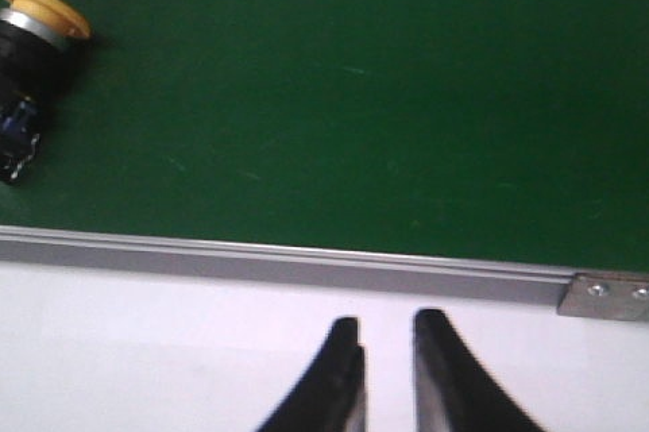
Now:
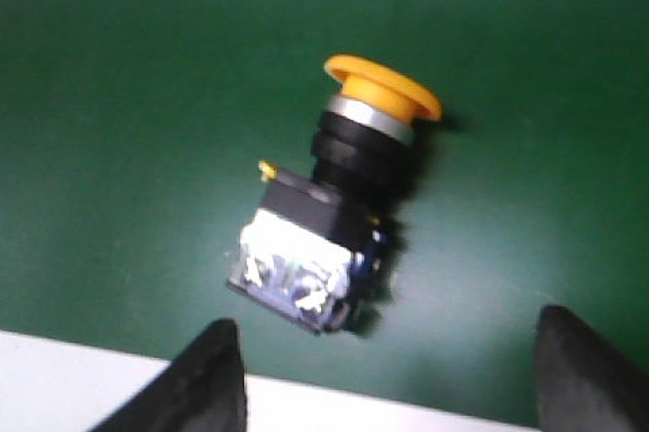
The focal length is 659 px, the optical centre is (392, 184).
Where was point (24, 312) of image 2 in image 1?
out of view
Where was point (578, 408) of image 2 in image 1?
on the gripper
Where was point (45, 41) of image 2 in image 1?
out of view
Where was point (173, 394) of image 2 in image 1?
on the gripper
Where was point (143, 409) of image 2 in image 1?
on the gripper
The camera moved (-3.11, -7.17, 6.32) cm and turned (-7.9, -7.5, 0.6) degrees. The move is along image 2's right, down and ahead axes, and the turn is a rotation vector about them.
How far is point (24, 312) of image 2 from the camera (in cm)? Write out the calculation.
Same point in image 1: out of view, so can't triangulate
Depth: about 23.5 cm
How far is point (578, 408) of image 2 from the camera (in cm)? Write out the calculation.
Same point in image 1: it moves with the camera, so can't triangulate
Depth: about 9.6 cm
